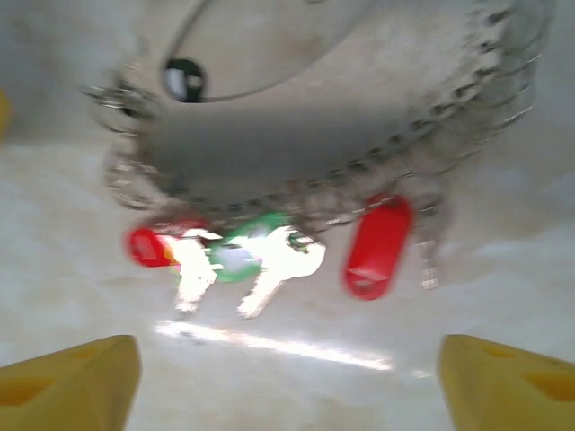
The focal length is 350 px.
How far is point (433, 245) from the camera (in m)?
0.150
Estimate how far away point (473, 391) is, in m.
0.077
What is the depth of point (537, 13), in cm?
13.0
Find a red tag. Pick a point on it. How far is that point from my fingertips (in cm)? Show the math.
Where the fingertips would meet: at (290, 352), depth: about 9.3 cm
Red tag: at (384, 228), depth: about 14.8 cm
Ahead = object depth - fingertip depth = 14.8 - 9.3 = 5.5 cm
Right of the fingertips: about 4.0 cm
Down from the fingertips: about -3.1 cm
Straight-line distance = sqrt(ahead^2 + right^2 + down^2) = sqrt(5.5^2 + 4.0^2 + (-3.1)^2) = 7.5 cm
